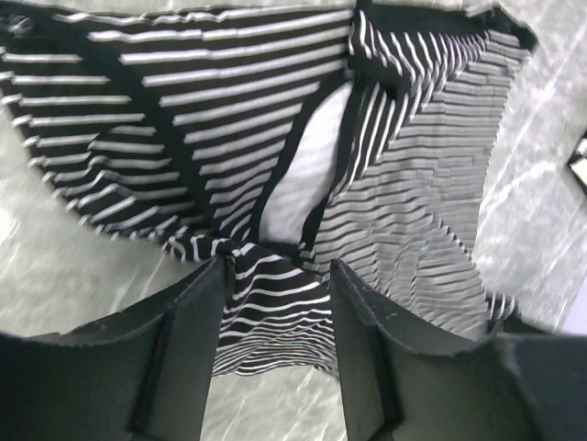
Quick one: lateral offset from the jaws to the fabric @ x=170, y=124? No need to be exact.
6 cm left.
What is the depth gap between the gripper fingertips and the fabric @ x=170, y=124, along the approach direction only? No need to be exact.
About 9 cm.
